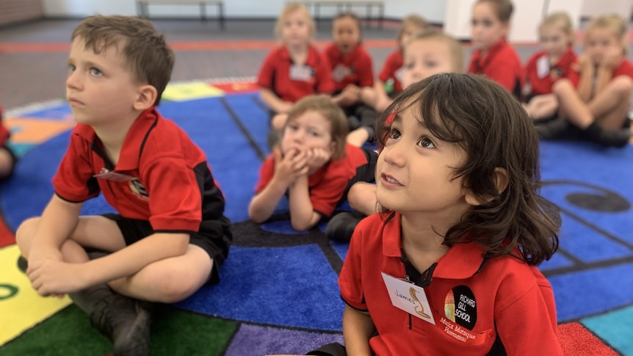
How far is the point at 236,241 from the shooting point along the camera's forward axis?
1.34m

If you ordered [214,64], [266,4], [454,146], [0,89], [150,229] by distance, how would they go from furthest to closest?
[266,4] → [214,64] → [0,89] → [150,229] → [454,146]

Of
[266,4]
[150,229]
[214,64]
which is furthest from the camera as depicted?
[266,4]

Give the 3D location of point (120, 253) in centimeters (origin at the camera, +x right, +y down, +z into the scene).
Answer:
(-40, 15, 96)

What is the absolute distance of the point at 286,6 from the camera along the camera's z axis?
2352 millimetres

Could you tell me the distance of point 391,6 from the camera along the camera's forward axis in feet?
25.2

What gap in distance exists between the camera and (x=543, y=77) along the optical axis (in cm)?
263

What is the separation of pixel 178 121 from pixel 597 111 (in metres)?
2.05

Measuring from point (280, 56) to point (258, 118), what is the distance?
0.36m

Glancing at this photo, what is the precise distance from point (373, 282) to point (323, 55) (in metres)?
1.83

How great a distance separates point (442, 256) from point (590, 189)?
141cm

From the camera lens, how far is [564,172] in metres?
1.92

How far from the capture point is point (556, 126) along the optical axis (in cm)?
235

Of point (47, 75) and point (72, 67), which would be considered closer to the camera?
point (72, 67)

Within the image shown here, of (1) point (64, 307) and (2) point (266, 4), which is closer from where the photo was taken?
(1) point (64, 307)

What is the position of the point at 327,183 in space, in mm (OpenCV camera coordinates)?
(31, 17, 1381)

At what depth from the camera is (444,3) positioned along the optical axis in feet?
22.0

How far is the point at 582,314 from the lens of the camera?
108 centimetres

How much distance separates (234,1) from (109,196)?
21.9ft

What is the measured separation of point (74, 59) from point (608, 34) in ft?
7.70

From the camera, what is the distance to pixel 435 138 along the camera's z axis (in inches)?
22.3

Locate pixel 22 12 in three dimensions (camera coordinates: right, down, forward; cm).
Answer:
(-370, -209, 598)

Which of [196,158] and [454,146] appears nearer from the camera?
[454,146]
